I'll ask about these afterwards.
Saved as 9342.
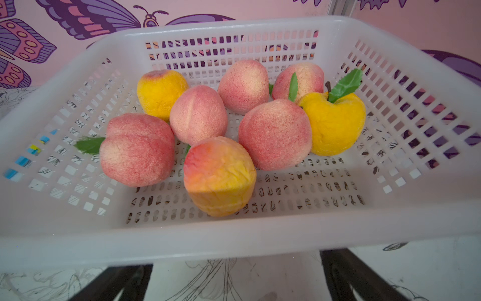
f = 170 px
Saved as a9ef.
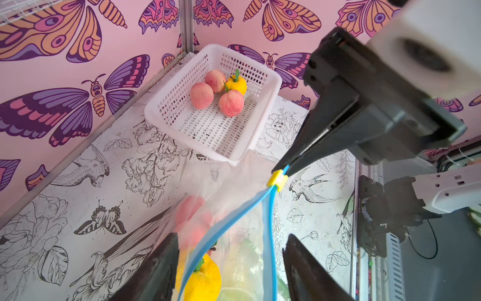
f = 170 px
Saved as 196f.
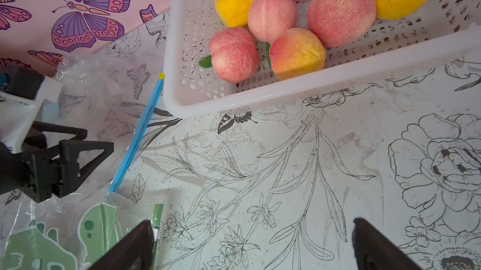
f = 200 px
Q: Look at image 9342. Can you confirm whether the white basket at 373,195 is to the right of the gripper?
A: yes
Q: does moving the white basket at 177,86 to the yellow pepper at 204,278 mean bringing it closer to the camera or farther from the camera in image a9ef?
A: closer
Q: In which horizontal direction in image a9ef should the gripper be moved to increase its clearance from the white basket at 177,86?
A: right
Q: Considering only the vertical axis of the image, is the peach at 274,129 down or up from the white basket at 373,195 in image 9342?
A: up
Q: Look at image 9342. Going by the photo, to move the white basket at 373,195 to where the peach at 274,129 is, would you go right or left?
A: left
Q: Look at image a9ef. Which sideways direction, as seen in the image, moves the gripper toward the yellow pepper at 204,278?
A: left
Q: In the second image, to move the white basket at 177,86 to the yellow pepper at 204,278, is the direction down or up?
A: down
